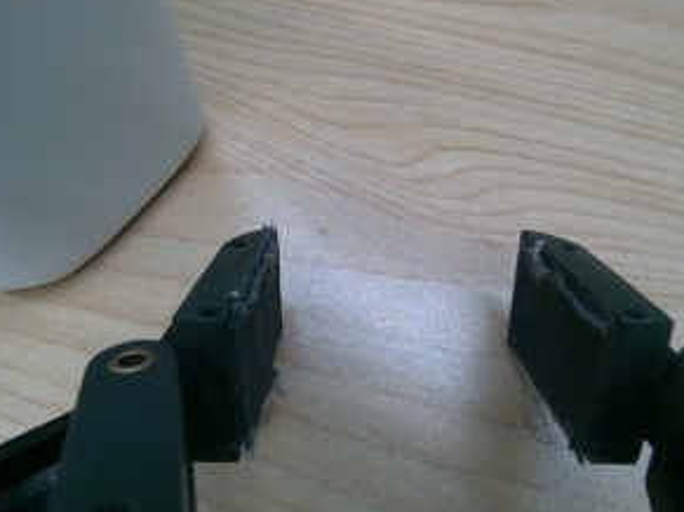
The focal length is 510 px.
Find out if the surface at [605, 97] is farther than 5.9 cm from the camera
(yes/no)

yes

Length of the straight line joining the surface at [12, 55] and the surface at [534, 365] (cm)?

10.2 cm

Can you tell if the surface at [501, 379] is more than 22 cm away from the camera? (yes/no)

no

